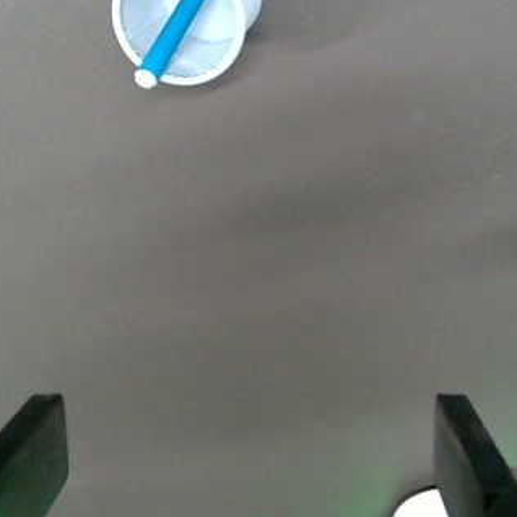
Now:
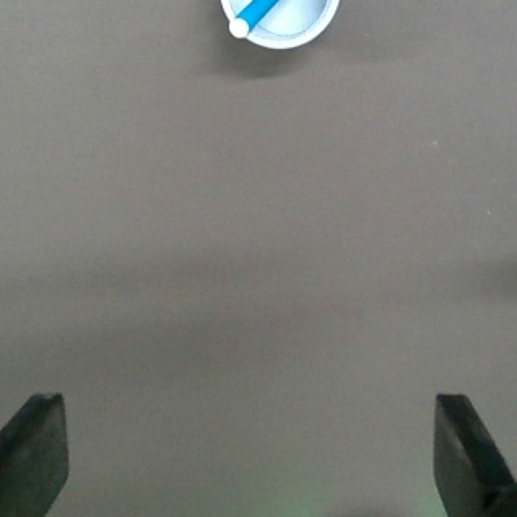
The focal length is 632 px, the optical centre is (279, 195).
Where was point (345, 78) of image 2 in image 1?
[302, 69]
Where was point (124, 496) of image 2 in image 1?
[209, 483]
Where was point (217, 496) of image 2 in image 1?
[291, 474]
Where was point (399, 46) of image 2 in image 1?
[350, 20]
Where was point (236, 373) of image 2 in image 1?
[276, 369]
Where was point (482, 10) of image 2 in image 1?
out of view
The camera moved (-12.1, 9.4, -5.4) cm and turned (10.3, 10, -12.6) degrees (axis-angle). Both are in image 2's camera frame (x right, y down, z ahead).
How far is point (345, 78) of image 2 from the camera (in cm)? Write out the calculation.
Same point in image 1: (302, 69)
Lens distortion: small
Without the rotation = (302, 69) rotated by (-10.3, -10, 12.6) degrees = (207, 179)
Shift in x = 207 − 345 = -138 px
Pixels from centre = 207 − 279 = -72 px
Depth = (focal length × move right − pixels from centre × move ahead) / shift = (632 × (-12.1) − (-72) × (-5.4)) / (-138) = (-7647.2 − 388.8) / (-138) = -8036 / (-138) = 58.2 cm
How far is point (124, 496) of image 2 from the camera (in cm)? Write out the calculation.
Same point in image 1: (209, 483)
Lens distortion: small
Without the rotation = (209, 483) rotated by (-10.3, -10, 12.6) degrees = (-6, 612)
Shift in x = -6 − 124 = -130 px
Pixels from centre = -6 − 279 = -285 px
Depth = (focal length × move right − pixels from centre × move ahead) / shift = (632 × (-12.1) − (-285) × (-5.4)) / (-130) = (-7647.2 − 1539) / (-130) = -9186.2 / (-130) = 70.7 cm
